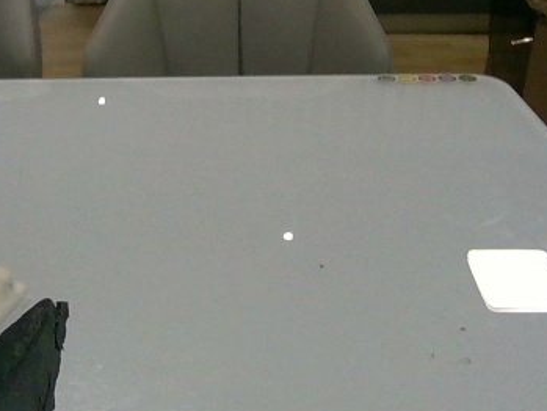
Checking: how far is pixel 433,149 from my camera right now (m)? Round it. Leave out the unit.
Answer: 0.71
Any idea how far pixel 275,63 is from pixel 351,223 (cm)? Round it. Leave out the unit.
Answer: 48
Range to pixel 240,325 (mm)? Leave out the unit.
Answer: 476
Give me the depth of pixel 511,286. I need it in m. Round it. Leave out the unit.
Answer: 0.52
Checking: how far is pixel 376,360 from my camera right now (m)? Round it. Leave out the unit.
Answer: 0.45
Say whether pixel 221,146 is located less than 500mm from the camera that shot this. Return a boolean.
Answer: false
